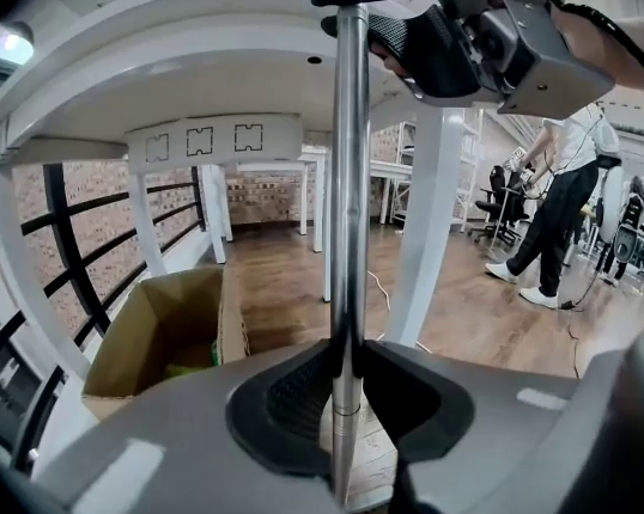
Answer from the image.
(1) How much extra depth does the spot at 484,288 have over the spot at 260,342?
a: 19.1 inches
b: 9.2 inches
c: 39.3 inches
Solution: b
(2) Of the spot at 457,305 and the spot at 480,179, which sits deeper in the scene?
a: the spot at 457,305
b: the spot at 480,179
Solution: b
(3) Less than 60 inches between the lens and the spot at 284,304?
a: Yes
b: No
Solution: a
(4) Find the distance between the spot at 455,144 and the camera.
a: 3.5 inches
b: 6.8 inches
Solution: b
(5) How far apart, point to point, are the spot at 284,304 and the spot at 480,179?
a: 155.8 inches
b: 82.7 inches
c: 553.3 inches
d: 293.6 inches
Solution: a
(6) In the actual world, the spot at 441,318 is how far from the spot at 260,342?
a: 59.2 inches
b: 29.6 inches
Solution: b
